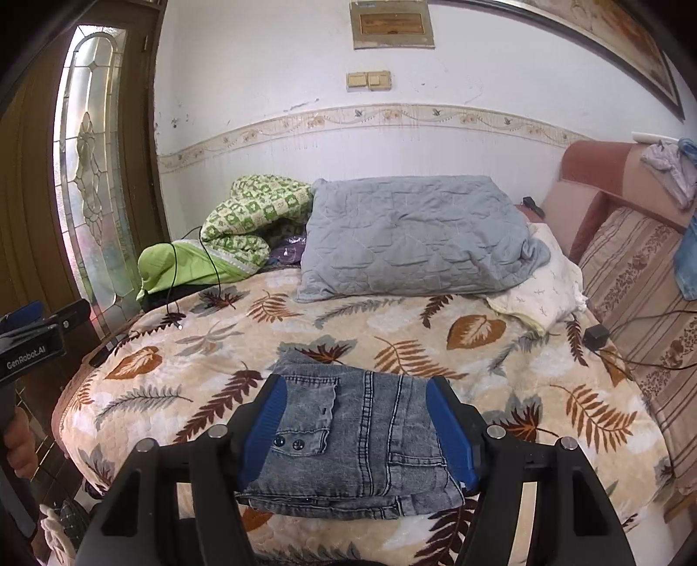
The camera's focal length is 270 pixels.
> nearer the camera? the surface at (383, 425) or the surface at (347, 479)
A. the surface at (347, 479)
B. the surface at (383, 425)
A.
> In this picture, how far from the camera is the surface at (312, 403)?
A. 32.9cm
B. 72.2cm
A.
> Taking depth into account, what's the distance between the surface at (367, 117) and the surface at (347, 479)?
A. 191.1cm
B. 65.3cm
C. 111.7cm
C.
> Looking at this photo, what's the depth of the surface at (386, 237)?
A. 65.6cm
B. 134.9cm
A.
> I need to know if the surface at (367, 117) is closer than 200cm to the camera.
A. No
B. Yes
B.
